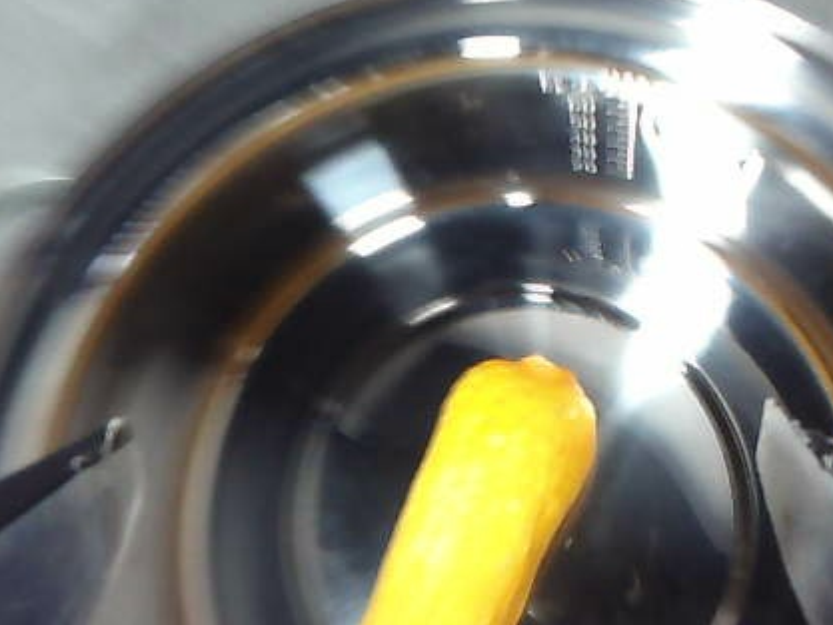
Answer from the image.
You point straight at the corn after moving 0.4 centimetres right and 6.3 centimetres down.
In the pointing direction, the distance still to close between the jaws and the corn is 5.7 centimetres.
